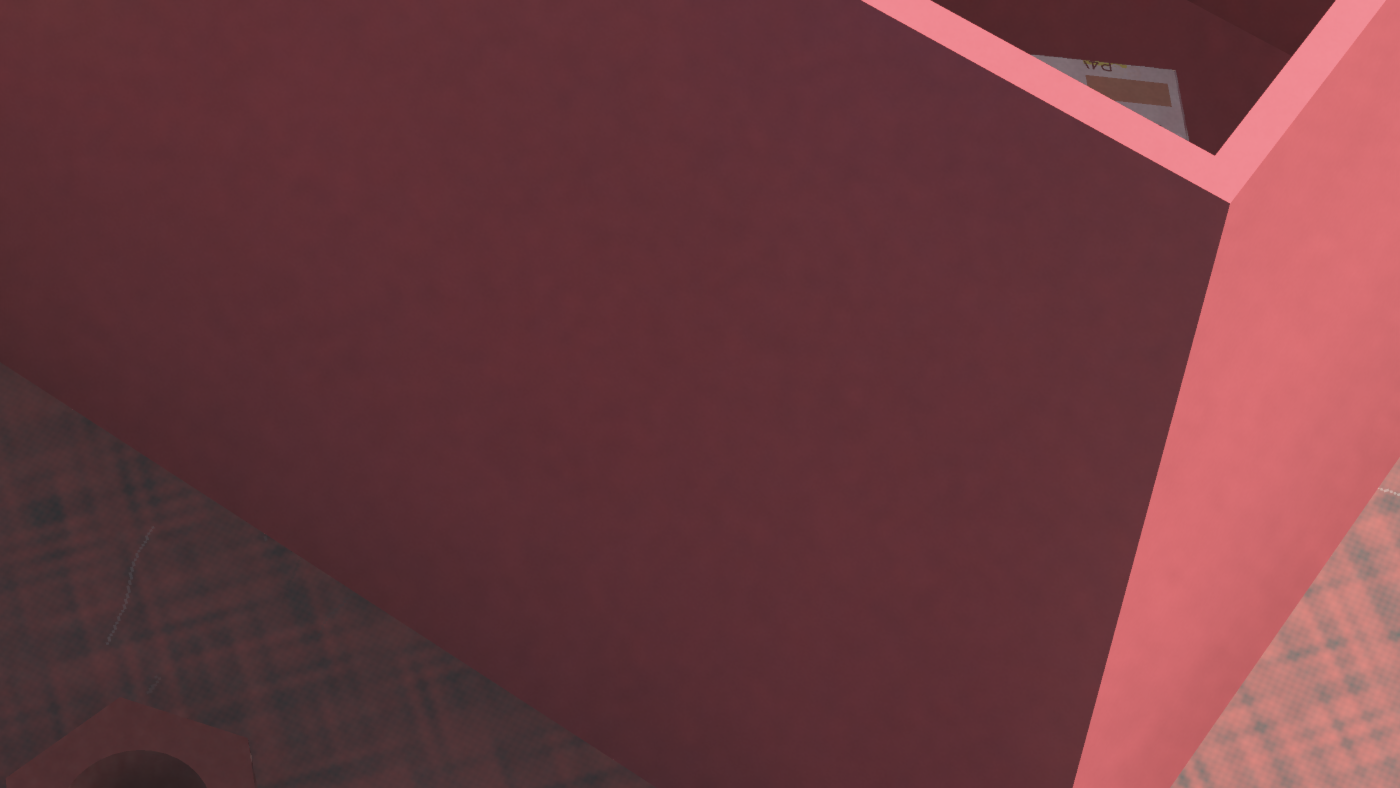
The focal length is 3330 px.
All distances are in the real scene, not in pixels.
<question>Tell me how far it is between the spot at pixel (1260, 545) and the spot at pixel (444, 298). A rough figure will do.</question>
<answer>Around 0.13 m.</answer>
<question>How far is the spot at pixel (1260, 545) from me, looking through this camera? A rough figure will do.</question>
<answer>Looks like 0.50 m.</answer>
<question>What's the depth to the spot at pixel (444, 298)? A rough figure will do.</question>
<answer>Looks like 0.47 m.</answer>
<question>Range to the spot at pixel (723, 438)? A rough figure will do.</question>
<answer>The spot at pixel (723, 438) sits about 0.45 m away.</answer>
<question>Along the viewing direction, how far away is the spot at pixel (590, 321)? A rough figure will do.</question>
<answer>0.45 m, roughly.</answer>
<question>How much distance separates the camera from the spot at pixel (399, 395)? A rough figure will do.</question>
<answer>Somewhere near 0.50 m.</answer>
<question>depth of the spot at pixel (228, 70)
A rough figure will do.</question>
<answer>I'd estimate 0.46 m.</answer>
